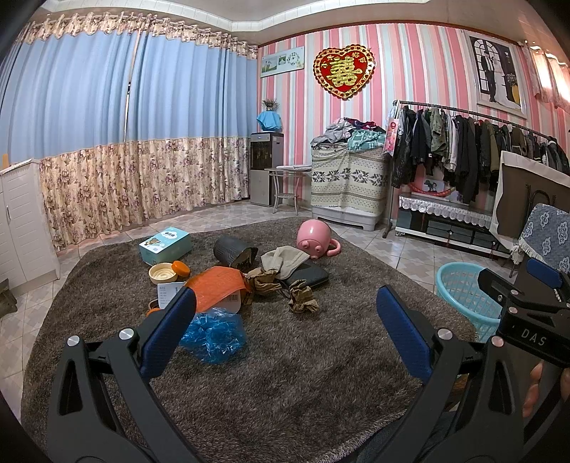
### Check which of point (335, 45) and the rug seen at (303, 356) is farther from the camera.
point (335, 45)

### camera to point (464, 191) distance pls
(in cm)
around 142.6 cm

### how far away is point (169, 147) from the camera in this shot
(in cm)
around 217.0 cm

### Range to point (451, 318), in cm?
around 26.7 cm

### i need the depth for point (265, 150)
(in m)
around 2.848 m

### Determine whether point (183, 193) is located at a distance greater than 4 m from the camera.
no

